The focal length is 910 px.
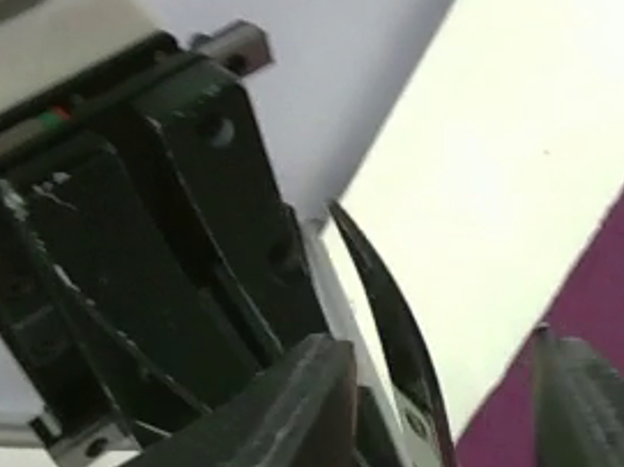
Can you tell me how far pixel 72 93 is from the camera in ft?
0.621

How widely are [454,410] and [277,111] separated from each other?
1.018ft

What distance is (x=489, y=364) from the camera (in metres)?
0.583

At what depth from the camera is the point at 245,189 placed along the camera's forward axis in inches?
7.61

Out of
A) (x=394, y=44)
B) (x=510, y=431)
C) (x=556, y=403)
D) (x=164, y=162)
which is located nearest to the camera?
(x=556, y=403)

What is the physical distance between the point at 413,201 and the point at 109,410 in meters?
0.489

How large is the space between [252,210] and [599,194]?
375mm

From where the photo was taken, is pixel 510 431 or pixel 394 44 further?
pixel 394 44

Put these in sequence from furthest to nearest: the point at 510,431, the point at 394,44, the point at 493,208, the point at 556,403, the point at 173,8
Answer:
the point at 394,44 > the point at 173,8 > the point at 493,208 > the point at 510,431 > the point at 556,403

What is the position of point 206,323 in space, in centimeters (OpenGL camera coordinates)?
(-2.1, -1.9, -19.4)

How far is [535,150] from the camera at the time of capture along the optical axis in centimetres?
58.2

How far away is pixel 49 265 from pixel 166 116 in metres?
0.036

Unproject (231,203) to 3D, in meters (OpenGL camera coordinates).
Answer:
(-0.016, 0.006, -0.192)

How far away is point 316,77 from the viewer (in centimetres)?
77.1

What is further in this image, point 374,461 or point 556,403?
point 374,461

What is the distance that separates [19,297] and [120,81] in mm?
49

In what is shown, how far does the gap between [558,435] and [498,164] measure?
0.510 meters

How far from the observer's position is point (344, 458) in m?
0.140

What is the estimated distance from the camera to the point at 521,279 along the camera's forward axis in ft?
1.871

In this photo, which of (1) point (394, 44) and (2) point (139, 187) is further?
(1) point (394, 44)

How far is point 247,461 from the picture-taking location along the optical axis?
9.1 centimetres

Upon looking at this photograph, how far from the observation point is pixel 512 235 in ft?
1.920

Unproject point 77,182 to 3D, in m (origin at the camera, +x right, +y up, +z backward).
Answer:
(-0.043, 0.009, -0.177)
